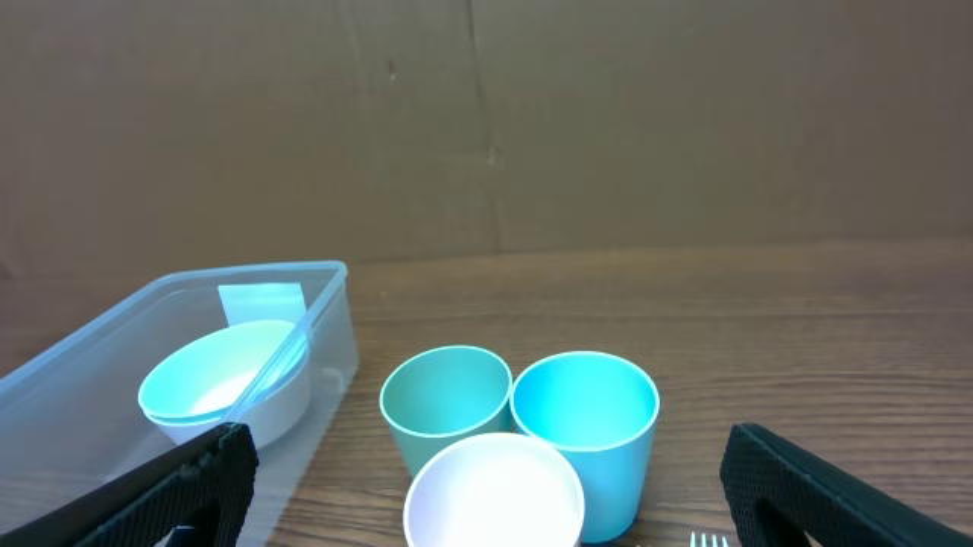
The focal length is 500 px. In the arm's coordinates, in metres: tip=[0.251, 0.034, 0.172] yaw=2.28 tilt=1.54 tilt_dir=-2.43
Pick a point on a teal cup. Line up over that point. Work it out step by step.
Teal cup: at (586, 395)
Spot straight below the gripper: below the picture
Offset right in the picture: about 0.045 m
Offset up in the picture: about 0.163 m
Picture right, in the arm's axes = (cos(yaw), sin(yaw)) = (cos(2.28), sin(2.28)) = (-0.651, 0.759)
Picture up, in the arm's axes = (-sin(yaw), cos(yaw)) = (-0.759, -0.651)
Move = offset right * picture right + offset up * picture up = 0.045 * (-0.651, 0.759) + 0.163 * (-0.759, -0.651) = (-0.153, -0.072) m
Target = tip + move = (0.251, 0.034) + (-0.153, -0.072) = (0.098, -0.038) m
Length of the move = sqrt((-0.153)^2 + (-0.072)^2) = 0.169 m
Lined up already (within 0.02 m)? 0.169 >= 0.02, so no
